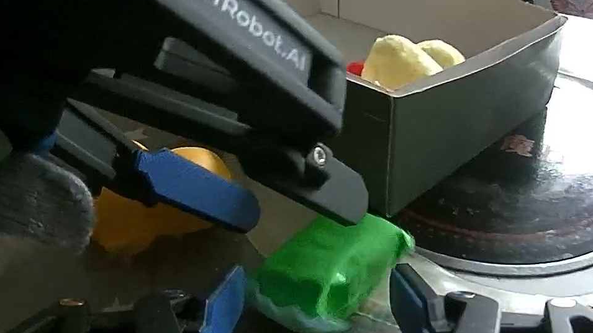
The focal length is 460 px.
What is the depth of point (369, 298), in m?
0.186
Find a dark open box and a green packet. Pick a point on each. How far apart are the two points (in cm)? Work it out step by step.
Dark open box: at (472, 111), depth ~ 23.6 cm
Green packet: at (330, 272), depth ~ 15.9 cm
Difference in the image plane ~ 10.3 cm
Depth difference = 23.6 - 15.9 = 7.7 cm
Distance = sqrt(difference in the image plane**2 + depth difference**2) = sqrt(10.3**2 + 7.7**2) = 12.9 cm
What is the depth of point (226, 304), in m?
0.108
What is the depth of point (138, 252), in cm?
21.5
